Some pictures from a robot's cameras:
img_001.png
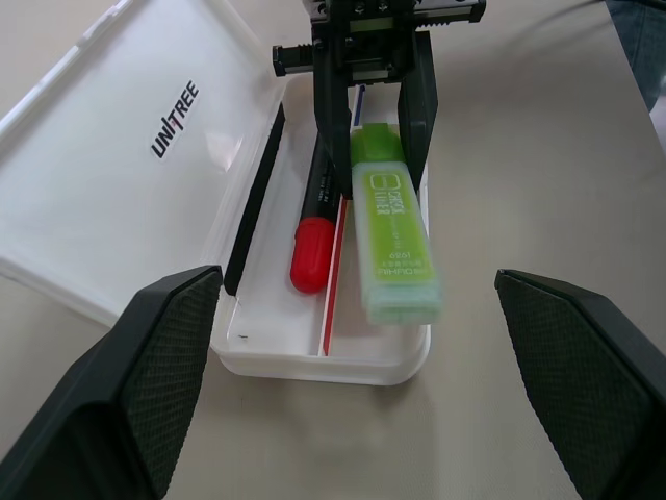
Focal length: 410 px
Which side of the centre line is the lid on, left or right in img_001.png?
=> left
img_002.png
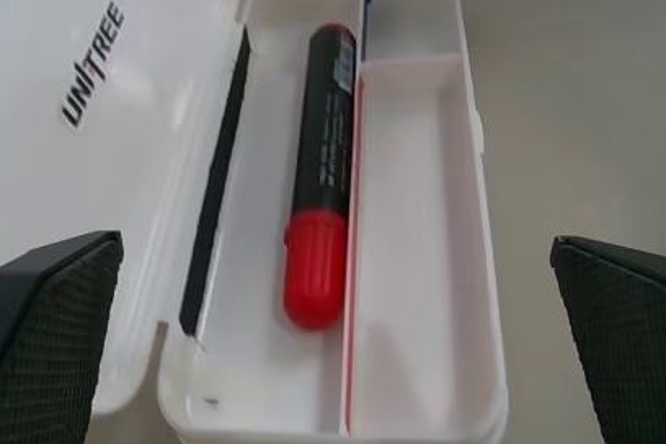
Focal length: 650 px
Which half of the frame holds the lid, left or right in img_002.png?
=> left
